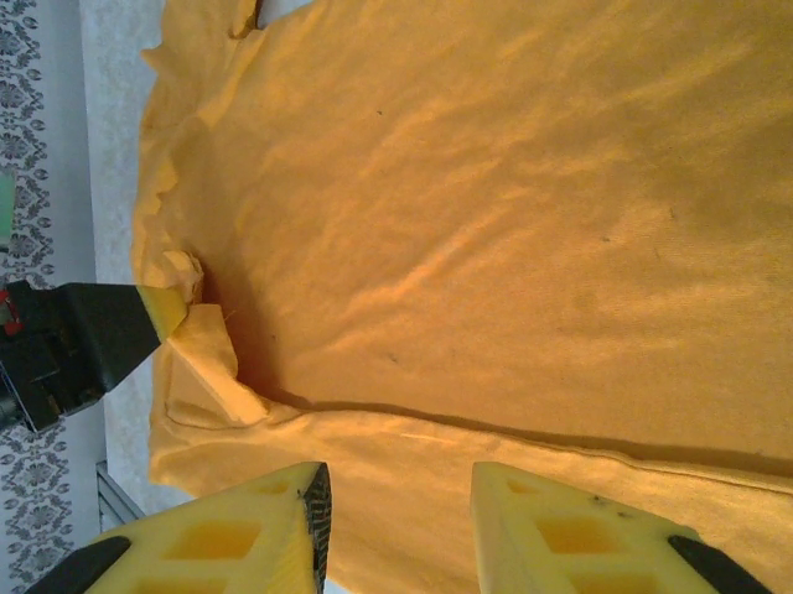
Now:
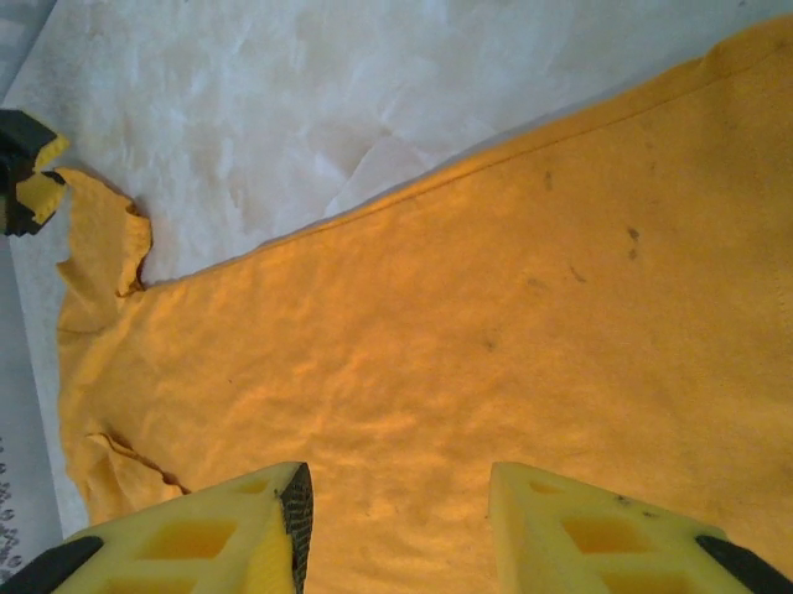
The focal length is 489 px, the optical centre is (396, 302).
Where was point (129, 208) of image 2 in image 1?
out of view
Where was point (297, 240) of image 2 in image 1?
out of view
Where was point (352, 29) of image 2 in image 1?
out of view
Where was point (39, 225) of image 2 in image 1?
out of view
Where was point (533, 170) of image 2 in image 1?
out of view
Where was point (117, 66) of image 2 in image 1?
out of view
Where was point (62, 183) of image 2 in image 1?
out of view
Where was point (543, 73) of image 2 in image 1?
out of view
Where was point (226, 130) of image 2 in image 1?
out of view
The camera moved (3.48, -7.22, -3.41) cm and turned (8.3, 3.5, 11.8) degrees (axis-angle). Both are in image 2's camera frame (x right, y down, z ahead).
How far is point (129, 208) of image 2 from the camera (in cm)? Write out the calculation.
Same point in image 1: out of view, so can't triangulate
Depth by eye ≈ 37.2 cm
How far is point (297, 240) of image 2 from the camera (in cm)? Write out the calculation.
Same point in image 1: out of view, so can't triangulate
Depth by eye ≈ 25.6 cm
